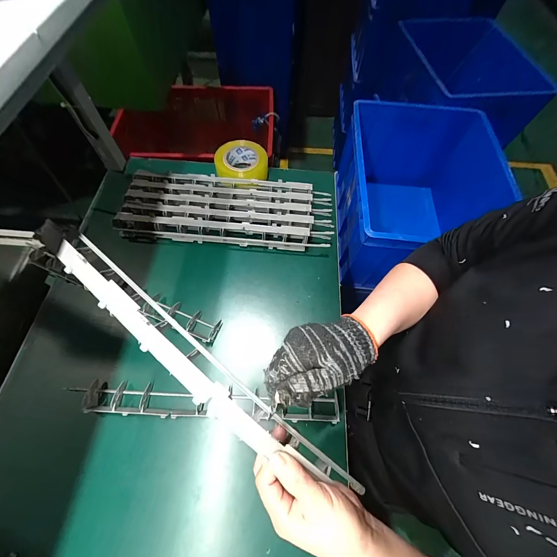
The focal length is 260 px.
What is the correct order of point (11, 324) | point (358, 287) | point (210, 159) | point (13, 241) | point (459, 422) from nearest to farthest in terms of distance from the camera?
point (459, 422), point (11, 324), point (13, 241), point (358, 287), point (210, 159)

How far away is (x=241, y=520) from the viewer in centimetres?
39.8

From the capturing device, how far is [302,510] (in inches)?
8.64

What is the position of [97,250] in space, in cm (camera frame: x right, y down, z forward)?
(-21.7, -3.3, 31.2)

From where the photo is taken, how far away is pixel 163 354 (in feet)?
0.803

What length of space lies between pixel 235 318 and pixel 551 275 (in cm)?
46.2

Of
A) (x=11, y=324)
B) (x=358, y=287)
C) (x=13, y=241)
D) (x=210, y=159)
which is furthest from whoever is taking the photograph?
(x=210, y=159)

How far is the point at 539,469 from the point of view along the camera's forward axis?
0.156 metres

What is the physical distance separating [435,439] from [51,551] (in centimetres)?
53.8

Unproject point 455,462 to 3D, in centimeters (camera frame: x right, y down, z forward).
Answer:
(13.4, 13.9, 19.7)

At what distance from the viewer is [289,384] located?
0.242m

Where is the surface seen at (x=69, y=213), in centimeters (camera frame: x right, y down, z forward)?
(-144.7, -45.1, 180.5)

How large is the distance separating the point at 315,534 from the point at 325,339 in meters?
0.159

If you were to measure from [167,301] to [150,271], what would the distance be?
0.089 meters

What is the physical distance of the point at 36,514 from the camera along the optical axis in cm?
38.6

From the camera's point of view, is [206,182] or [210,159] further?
[210,159]

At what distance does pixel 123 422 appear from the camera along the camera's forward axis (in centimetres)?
44.3

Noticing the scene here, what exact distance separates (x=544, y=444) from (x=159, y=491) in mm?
477

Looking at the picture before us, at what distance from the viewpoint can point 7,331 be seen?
0.511m

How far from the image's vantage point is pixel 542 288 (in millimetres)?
189

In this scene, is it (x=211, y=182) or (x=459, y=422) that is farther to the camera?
(x=211, y=182)

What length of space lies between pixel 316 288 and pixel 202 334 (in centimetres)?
24.7
